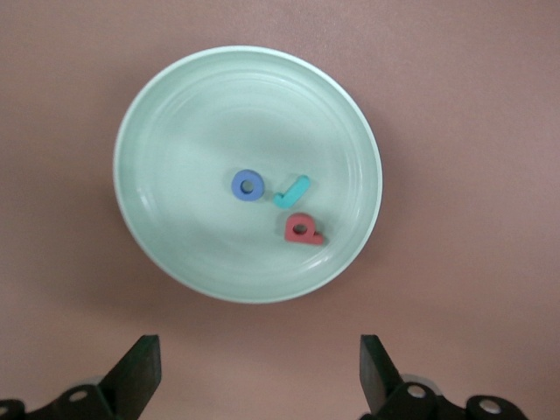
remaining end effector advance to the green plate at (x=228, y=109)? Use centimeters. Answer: 9.5 centimeters
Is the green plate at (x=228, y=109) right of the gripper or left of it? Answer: Left
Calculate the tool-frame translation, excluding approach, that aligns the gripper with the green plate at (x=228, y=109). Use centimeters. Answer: Left by 2.9 centimeters; up by 13.0 centimeters
